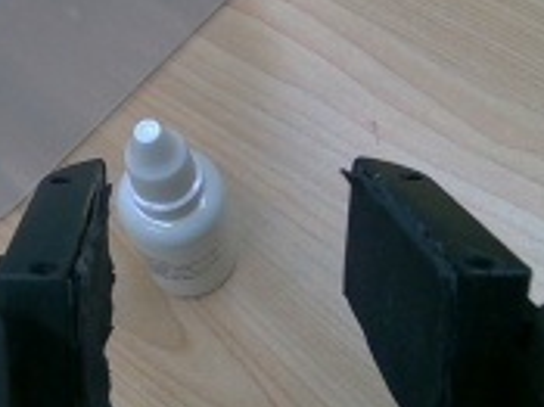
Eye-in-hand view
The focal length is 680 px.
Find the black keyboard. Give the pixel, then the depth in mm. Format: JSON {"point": null, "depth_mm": null}
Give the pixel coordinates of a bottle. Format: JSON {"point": [178, 215]}
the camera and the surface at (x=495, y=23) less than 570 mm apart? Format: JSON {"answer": true}
